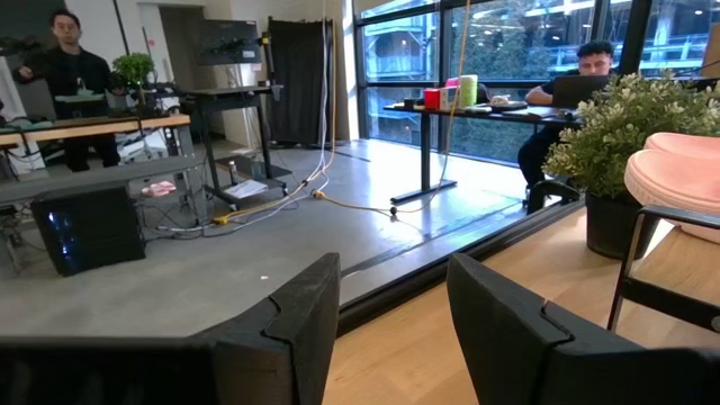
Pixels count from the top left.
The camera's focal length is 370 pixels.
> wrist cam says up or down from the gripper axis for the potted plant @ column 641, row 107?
Up.
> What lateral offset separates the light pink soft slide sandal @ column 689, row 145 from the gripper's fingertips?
Right: 25.2 cm.
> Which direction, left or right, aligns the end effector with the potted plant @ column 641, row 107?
Right.
